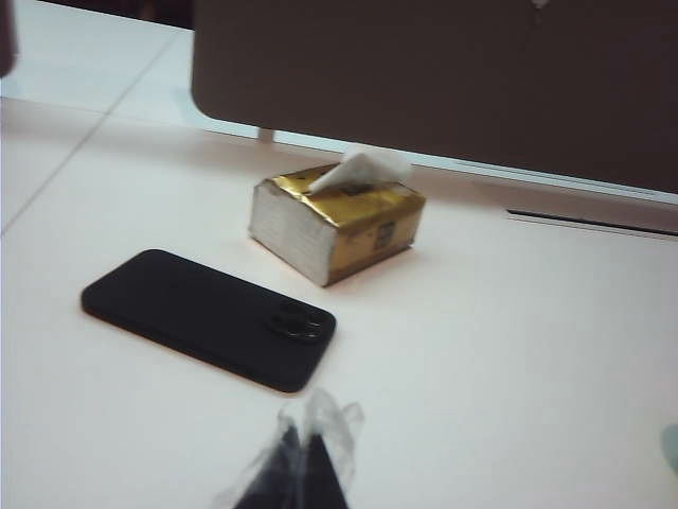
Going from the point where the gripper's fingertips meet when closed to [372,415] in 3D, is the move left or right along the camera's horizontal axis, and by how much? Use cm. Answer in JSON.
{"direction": "right", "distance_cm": 2.4}

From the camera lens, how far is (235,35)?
0.579 metres

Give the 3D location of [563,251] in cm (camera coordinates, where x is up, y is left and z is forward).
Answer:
(0.5, -25.2, 56.6)

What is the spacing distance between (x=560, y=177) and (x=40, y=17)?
1086 mm

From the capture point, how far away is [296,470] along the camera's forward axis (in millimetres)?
89

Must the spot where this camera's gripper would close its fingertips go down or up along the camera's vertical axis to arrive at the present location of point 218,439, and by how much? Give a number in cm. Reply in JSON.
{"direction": "down", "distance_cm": 6.0}

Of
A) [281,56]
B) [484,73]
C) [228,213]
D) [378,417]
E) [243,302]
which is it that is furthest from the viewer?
[484,73]

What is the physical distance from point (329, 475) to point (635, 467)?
11.97 inches

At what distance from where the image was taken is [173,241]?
41.0 cm

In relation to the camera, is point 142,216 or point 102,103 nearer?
point 142,216

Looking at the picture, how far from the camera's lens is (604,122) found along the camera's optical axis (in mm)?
715

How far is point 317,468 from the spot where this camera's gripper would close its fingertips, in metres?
0.012

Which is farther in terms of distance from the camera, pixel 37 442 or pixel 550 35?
pixel 550 35

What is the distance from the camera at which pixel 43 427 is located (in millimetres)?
242

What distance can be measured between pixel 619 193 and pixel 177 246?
72.8cm

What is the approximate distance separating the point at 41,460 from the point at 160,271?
0.152m

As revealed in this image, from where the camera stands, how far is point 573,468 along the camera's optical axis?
293mm

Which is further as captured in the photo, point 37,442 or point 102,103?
point 102,103

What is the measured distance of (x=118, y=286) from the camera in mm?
331

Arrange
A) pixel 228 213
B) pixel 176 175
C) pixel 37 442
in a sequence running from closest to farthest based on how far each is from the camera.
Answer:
pixel 37 442
pixel 228 213
pixel 176 175

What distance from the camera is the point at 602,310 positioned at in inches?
18.40

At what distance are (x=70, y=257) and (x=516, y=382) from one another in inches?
13.46

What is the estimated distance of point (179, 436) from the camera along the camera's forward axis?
25.4 cm

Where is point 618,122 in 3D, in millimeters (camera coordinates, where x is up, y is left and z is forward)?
(198, -401, 718)

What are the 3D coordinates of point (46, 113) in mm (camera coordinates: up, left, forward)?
(172, 366, 585)

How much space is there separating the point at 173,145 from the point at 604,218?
59.3 cm

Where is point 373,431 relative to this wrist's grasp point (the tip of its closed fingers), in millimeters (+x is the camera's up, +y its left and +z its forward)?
(-65, -24, 189)
